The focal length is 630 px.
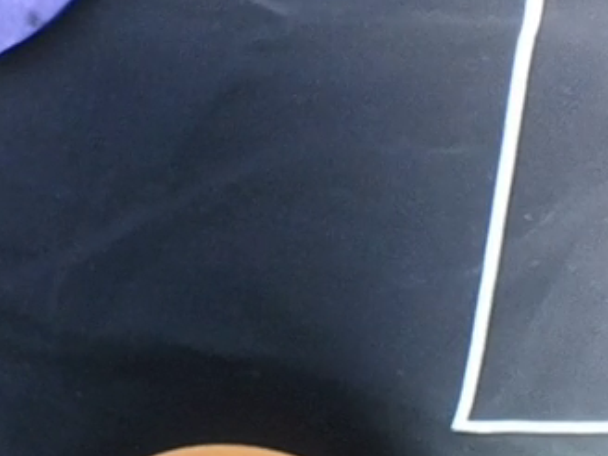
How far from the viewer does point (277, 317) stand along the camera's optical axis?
79mm

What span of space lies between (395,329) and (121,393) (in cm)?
3.7

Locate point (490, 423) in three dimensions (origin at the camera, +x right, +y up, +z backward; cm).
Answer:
(2.7, -2.8, -8.6)

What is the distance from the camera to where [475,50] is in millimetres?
73

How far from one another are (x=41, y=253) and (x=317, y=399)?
0.133 feet

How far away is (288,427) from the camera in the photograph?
8.3 centimetres

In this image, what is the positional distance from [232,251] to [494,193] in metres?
0.03

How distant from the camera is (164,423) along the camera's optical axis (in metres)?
0.08

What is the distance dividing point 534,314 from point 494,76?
0.105 ft

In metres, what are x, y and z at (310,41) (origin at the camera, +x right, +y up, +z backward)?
(0.001, 0.021, -0.071)

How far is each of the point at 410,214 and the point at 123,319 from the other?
38mm

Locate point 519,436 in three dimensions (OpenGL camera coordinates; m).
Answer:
(0.033, -0.030, -0.087)

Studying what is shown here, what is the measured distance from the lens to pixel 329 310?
79 millimetres

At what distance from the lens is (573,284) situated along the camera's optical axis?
0.269ft

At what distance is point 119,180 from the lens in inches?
2.86

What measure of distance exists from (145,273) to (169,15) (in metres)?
0.03

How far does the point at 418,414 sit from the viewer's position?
0.276 ft

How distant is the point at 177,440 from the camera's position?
0.08 m
